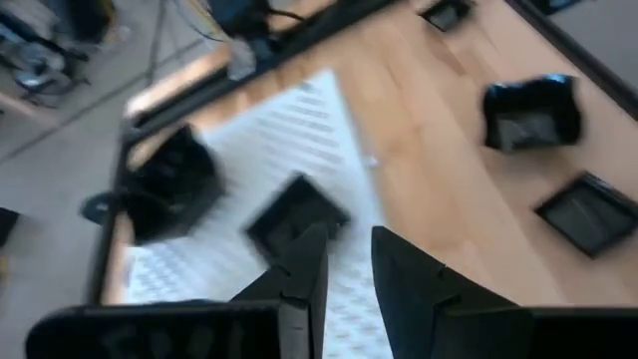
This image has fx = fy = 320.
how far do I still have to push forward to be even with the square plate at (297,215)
10.7 cm.
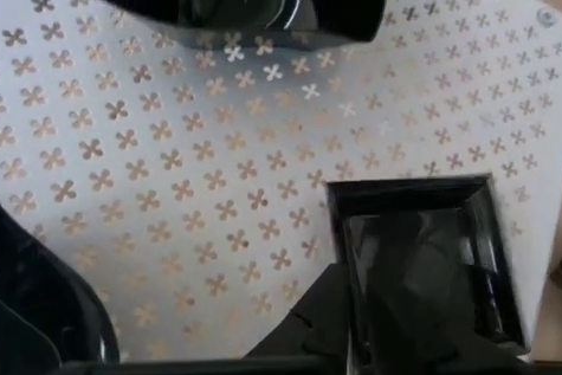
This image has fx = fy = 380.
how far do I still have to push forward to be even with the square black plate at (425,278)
2.1 cm.
